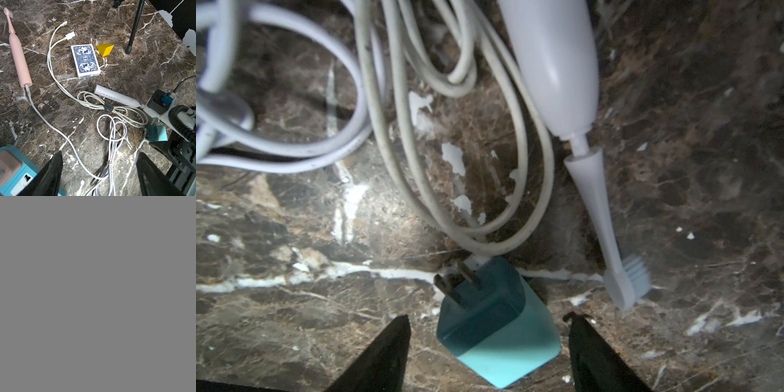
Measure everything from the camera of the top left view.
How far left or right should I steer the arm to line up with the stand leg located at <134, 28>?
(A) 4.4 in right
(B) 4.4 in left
(A)

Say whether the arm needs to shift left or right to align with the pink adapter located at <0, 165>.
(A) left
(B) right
(A)

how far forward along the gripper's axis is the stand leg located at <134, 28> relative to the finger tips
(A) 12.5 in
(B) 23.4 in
(A)

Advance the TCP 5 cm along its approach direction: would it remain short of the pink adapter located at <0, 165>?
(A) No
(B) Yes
(A)

